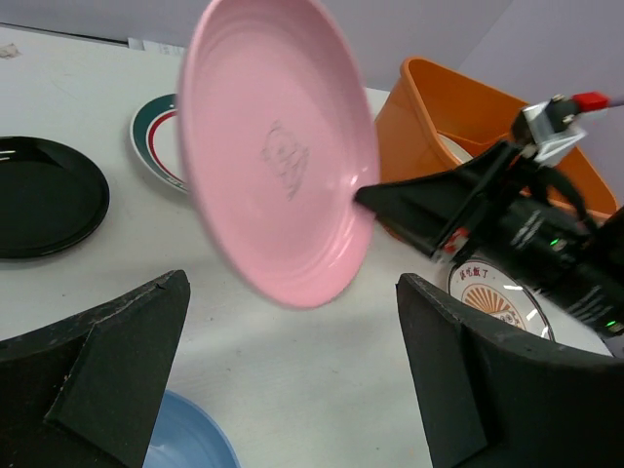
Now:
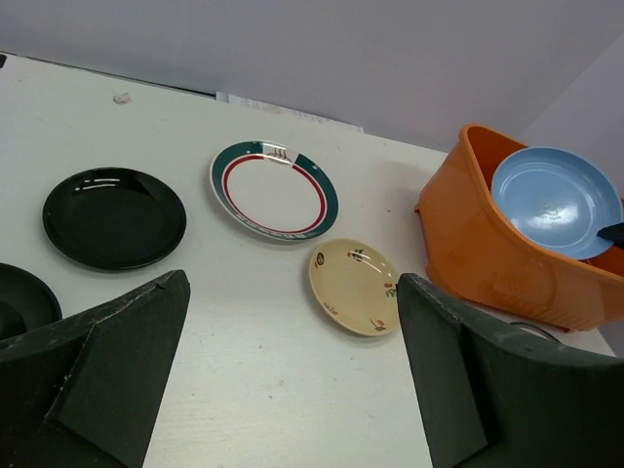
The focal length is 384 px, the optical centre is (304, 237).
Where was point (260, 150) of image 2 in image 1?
hidden
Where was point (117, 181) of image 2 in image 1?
[12, 153]
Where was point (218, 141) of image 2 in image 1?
[137, 96]
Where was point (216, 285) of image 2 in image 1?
[154, 259]
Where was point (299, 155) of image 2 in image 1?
hidden
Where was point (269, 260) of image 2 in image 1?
hidden
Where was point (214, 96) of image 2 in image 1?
[125, 43]
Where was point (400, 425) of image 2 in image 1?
[365, 376]
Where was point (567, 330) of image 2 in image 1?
hidden
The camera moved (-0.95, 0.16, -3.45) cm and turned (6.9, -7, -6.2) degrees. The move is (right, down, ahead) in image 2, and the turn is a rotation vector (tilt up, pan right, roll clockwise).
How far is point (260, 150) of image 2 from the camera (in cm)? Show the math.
Same point in image 1: hidden, so can't triangulate
Depth ≈ 61.9 cm
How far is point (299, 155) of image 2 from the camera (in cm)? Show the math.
Same point in image 1: hidden, so can't triangulate
Depth ≈ 63.7 cm
